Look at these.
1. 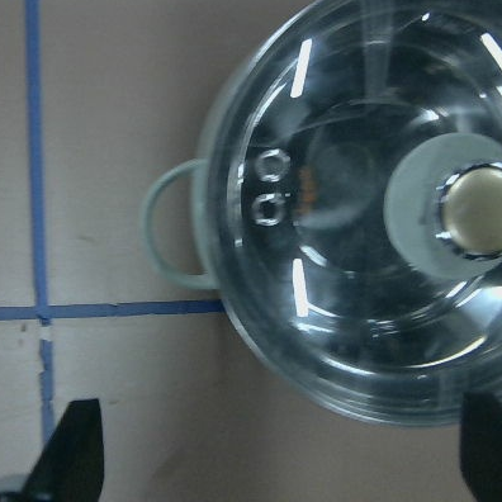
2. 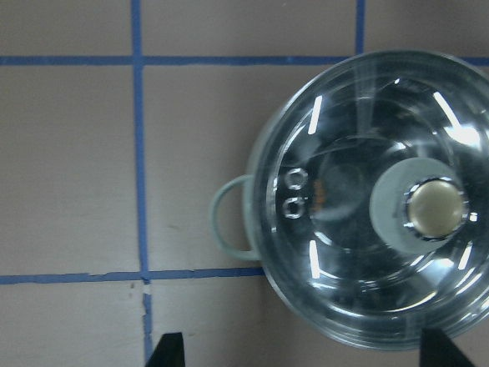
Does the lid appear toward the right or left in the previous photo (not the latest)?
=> right
